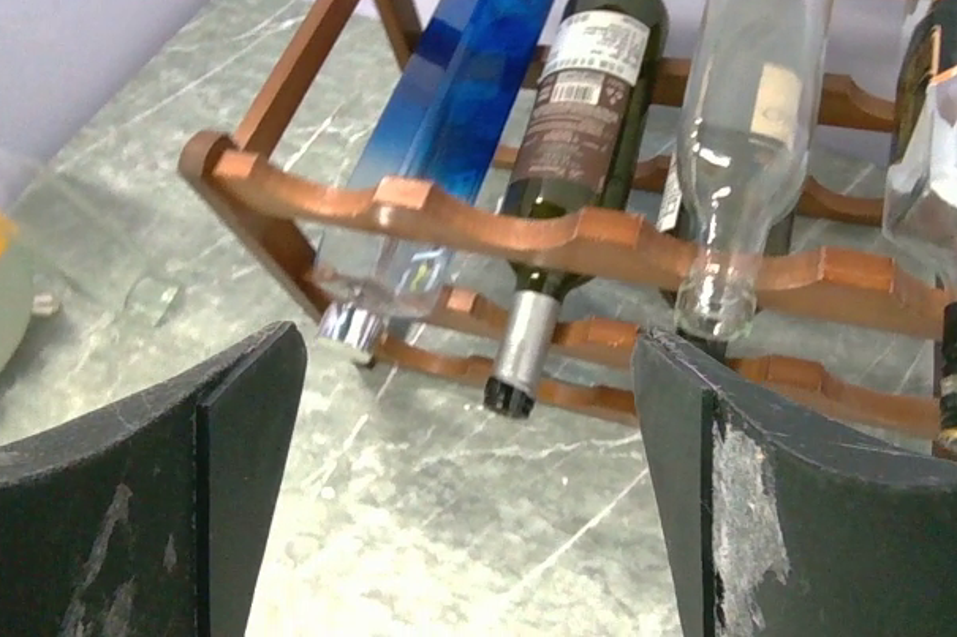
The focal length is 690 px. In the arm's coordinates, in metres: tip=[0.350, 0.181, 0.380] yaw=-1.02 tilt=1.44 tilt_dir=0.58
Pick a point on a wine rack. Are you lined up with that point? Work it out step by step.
Wine rack: pixel (829, 282)
Spot straight below the gripper: (574, 575)
Offset right in the picture ≈ 0.118 m
Offset up in the picture ≈ 0.067 m
Picture right, in the arm's axes = (cos(yaw), sin(yaw)) = (cos(-1.02), sin(-1.02)) = (0.523, -0.852)
Picture up, in the arm's axes = (-sin(yaw), cos(yaw)) = (0.852, 0.523)
Move = offset right × picture right + offset up × picture up = 0.118 × (0.523, -0.852) + 0.067 × (0.852, 0.523) = (0.119, -0.065) m
Target = tip + move = (0.350, 0.181) + (0.119, -0.065) = (0.469, 0.116) m
Distance to move = √(0.119² + (-0.065)²) = 0.136 m
Lined up (within 0.02 m)? 0.136 ≥ 0.02, so no
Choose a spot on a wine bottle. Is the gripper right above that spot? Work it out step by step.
Wine bottle: pixel (755, 82)
Spot straight below the gripper: (574, 575)
Offset right in the picture ≈ 0.103 m
Offset up in the picture ≈ 0.152 m
Picture right, in the arm's axes = (cos(yaw), sin(yaw)) = (cos(-1.02), sin(-1.02)) = (0.523, -0.852)
Picture up, in the arm's axes = (-sin(yaw), cos(yaw)) = (0.852, 0.523)
Move = offset right × picture right + offset up × picture up = 0.103 × (0.523, -0.852) + 0.152 × (0.852, 0.523) = (0.183, -0.008) m
Target = tip + move = (0.350, 0.181) + (0.183, -0.008) = (0.533, 0.173) m
Distance to move = √(0.183² + (-0.008)²) = 0.183 m
Lined up (within 0.02 m)? 0.183 ≥ 0.02, so no
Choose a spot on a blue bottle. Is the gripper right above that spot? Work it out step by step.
Blue bottle: pixel (446, 111)
Spot straight below the gripper: (574, 575)
Offset right in the picture ≈ -0.054 m
Offset up in the picture ≈ 0.241 m
Picture right, in the arm's axes = (cos(yaw), sin(yaw)) = (cos(-1.02), sin(-1.02)) = (0.523, -0.852)
Picture up, in the arm's axes = (-sin(yaw), cos(yaw)) = (0.852, 0.523)
Move = offset right × picture right + offset up × picture up = -0.054 × (0.523, -0.852) + 0.241 × (0.852, 0.523) = (0.177, 0.172) m
Target = tip + move = (0.350, 0.181) + (0.177, 0.172) = (0.527, 0.353) m
Distance to move = √(0.177² + 0.172²) = 0.247 m
Lined up (within 0.02 m)? 0.247 ≥ 0.02, so no
